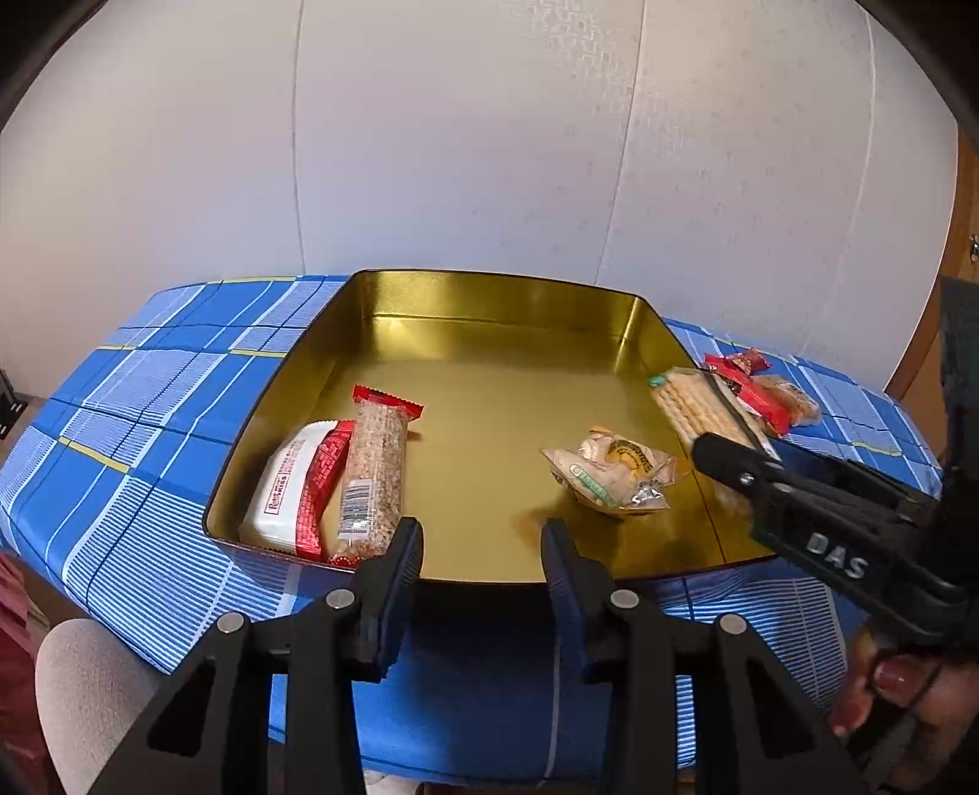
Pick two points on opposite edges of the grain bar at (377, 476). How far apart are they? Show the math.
Actual size ≈ 3.1 cm
Endpoints: (343, 472), (403, 480)
Apparent size = √((403 - 343)² + (480 - 472)²) = 61 px
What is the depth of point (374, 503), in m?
0.168
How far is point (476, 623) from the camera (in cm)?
16.0
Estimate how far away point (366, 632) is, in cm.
6.9
